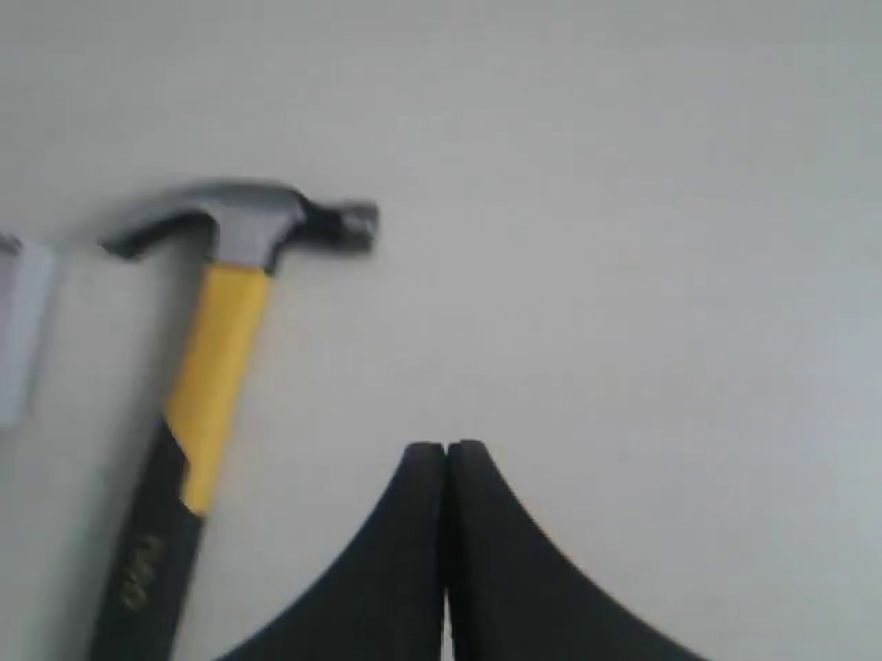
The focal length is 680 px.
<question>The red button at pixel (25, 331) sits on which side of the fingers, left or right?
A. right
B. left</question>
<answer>B.</answer>
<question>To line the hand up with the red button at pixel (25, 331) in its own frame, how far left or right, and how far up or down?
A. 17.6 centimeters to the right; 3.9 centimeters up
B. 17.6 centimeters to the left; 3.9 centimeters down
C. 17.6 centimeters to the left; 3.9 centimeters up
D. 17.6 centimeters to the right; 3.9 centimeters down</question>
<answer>B.</answer>
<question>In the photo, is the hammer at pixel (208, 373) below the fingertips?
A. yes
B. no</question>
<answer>B.</answer>
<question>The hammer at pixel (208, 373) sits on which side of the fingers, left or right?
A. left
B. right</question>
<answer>A.</answer>
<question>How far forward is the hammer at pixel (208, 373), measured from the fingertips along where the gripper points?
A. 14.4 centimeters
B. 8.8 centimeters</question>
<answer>A.</answer>
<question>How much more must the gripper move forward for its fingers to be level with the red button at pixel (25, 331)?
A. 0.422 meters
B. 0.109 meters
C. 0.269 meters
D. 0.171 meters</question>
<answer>D.</answer>
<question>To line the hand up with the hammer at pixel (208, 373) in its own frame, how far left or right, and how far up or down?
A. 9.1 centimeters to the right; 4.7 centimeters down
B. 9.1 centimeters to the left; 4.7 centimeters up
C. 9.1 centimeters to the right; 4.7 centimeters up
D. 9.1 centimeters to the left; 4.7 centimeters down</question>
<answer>D.</answer>
